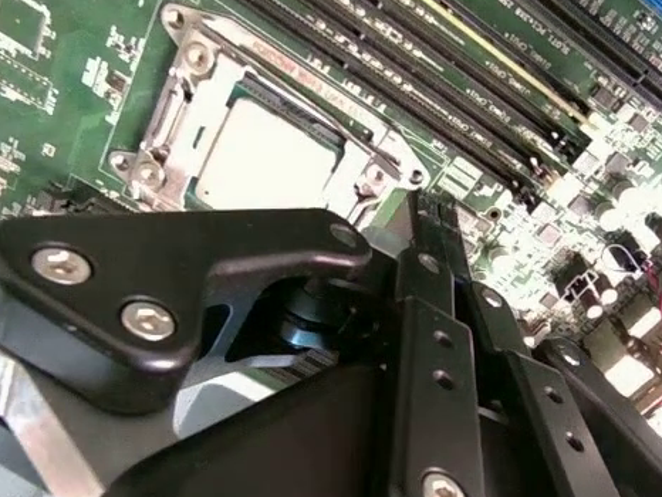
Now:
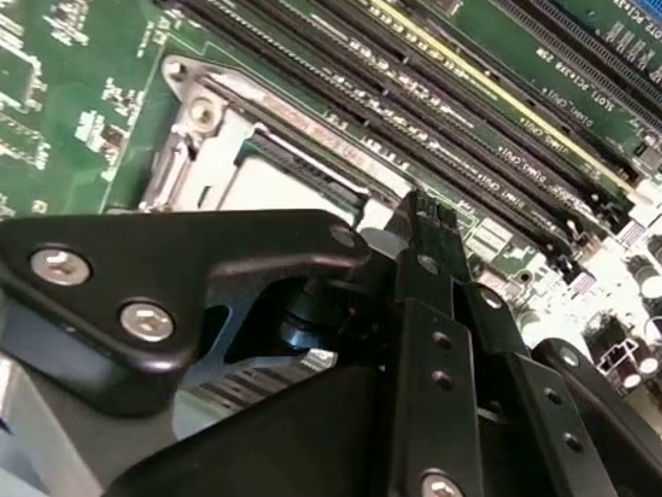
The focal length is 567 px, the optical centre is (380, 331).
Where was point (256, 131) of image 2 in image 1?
[246, 74]
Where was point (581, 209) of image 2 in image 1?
[544, 148]
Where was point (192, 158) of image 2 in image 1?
[188, 100]
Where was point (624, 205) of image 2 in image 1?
[581, 142]
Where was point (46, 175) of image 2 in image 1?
[54, 119]
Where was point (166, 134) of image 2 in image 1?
[165, 77]
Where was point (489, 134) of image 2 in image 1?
[457, 76]
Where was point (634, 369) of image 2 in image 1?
[596, 301]
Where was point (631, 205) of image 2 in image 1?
[588, 141]
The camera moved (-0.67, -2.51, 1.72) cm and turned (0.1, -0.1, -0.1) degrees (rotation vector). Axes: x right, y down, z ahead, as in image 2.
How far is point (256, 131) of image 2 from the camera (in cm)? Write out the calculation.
Match in image 1: (246, 74)
Lens distortion: small
Corrected for the turn = (246, 74) rotated by (-0.1, 0.1, 0.1) degrees = (248, 75)
Disparity in y = 75 − 131 = -56 px
Pixels from centre = 75 − 331 = -256 px
Depth = (focal length × move down − pixels from centre × move ahead) ÷ disparity = (567 × (-2.51) − (-256) × 1.72) ÷ (-56) = (-1423.17 − (-440.32)) ÷ (-56) = -982.85 ÷ (-56) = 17.6 cm
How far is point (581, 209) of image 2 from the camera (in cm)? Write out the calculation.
Match in image 1: (544, 148)
Lens distortion: small
Corrected for the turn = (544, 148) rotated by (-0.1, 0.1, 0.1) degrees = (545, 149)
Disparity in y = 149 − 209 = -60 px
Pixels from centre = 149 − 331 = -182 px
Depth = (focal length × move down − pixels from centre × move ahead) ÷ disparity = (567 × (-2.51) − (-182) × 1.72) ÷ (-60) = (-1423.17 − (-313.04)) ÷ (-60) = -1110.13 ÷ (-60) = 18.5 cm
